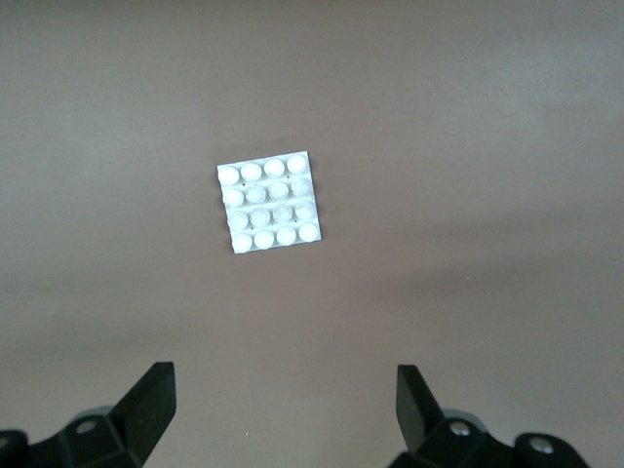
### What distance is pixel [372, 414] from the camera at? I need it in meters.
About 0.603 m.

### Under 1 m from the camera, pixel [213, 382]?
Yes.

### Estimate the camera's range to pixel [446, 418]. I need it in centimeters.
About 12.1 cm.

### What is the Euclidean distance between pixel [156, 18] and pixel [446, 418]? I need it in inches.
About 22.3 in.

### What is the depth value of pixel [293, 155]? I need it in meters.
About 0.524 m.

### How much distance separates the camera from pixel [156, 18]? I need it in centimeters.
About 49.3 cm.

